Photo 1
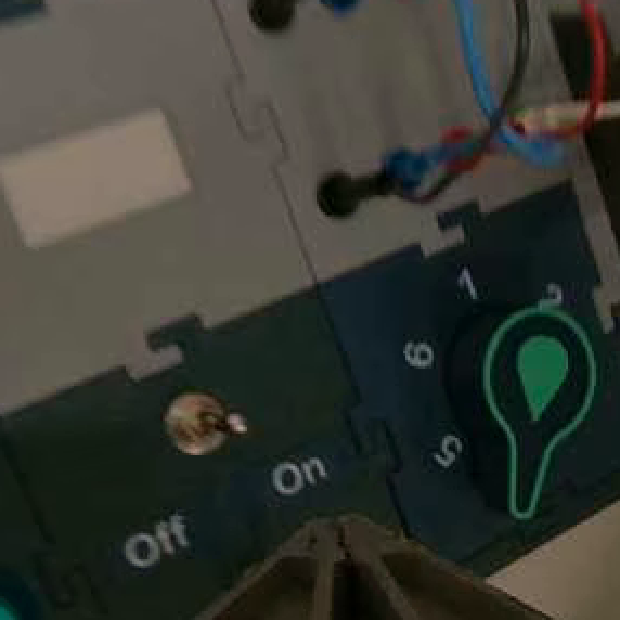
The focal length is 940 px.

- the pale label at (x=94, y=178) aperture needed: 0.026 m.
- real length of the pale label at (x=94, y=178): 0.048 m.
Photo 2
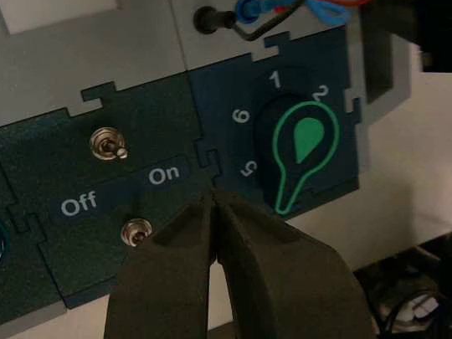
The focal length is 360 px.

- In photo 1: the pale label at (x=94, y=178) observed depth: 0.253 m.
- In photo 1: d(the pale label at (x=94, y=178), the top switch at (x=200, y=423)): 0.073 m.
